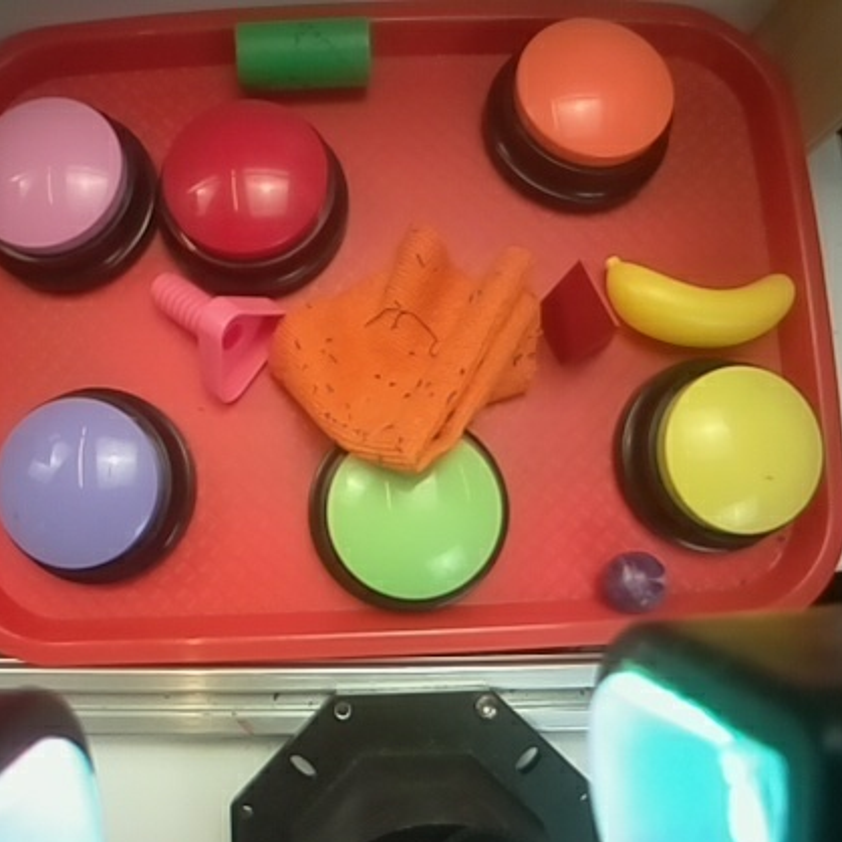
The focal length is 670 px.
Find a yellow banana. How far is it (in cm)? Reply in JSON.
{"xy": [699, 309], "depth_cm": 28.3}
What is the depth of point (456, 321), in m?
0.267
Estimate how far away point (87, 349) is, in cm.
30.2
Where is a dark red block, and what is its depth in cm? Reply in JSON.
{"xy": [577, 315], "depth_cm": 26.7}
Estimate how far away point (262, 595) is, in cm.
29.5
